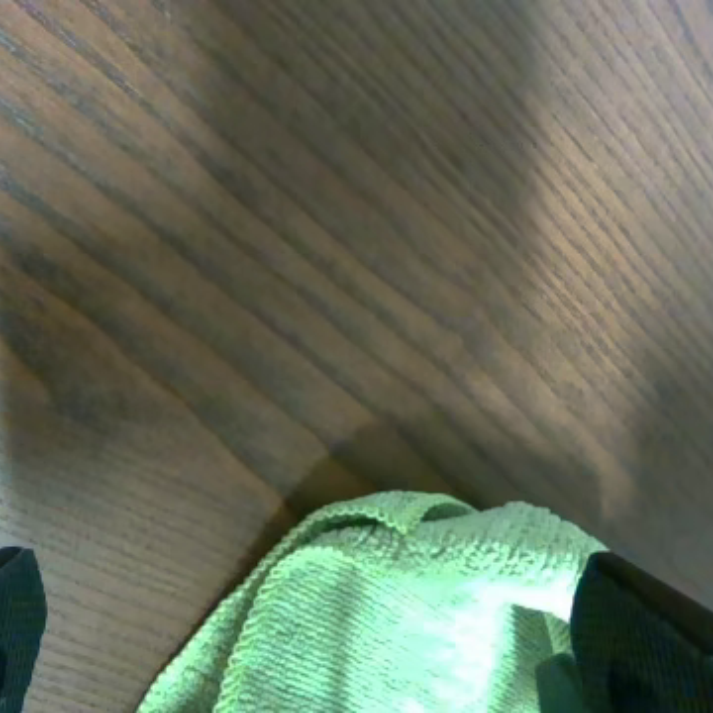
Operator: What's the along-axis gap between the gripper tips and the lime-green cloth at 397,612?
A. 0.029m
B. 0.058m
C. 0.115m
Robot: B.
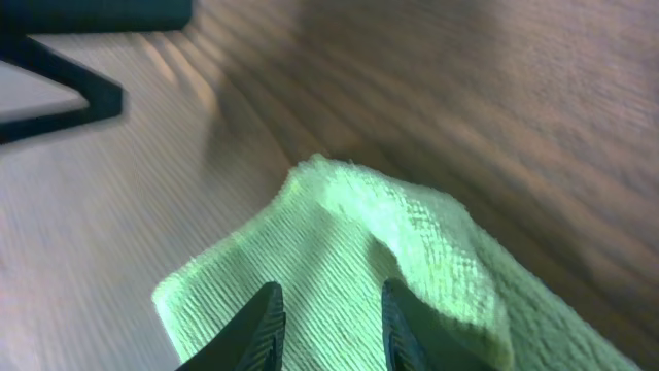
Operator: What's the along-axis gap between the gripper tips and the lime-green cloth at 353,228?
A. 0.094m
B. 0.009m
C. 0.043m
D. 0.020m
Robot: C.
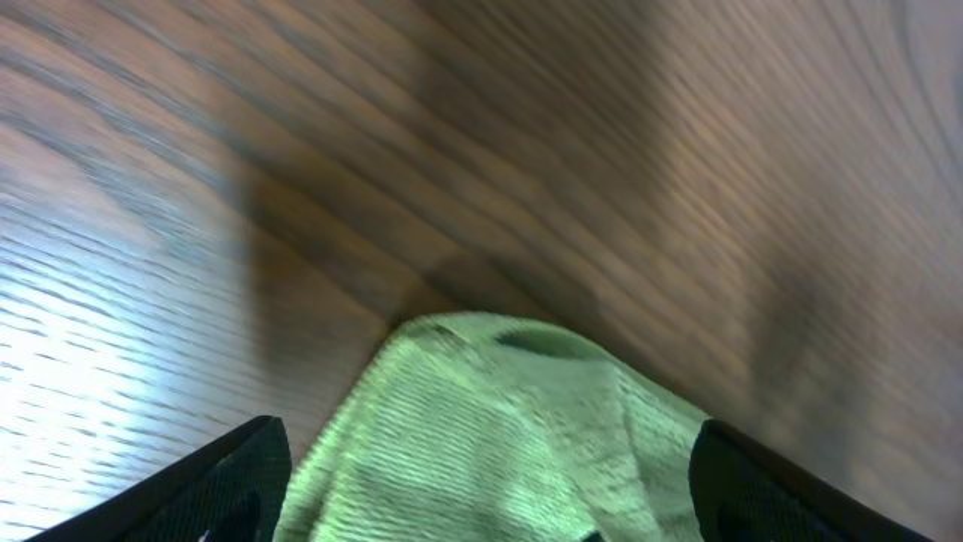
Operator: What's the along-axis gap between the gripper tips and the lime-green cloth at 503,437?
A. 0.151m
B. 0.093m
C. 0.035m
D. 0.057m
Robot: D.
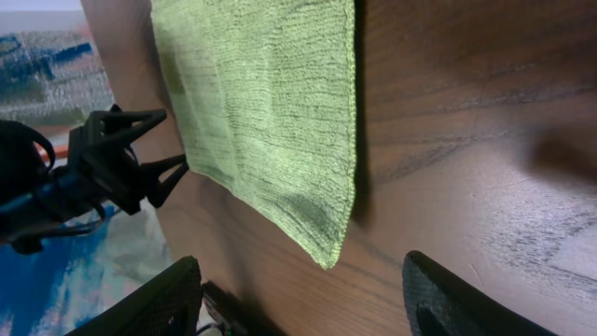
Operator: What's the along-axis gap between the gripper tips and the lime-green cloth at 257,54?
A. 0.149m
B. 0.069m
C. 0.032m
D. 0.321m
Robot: A.
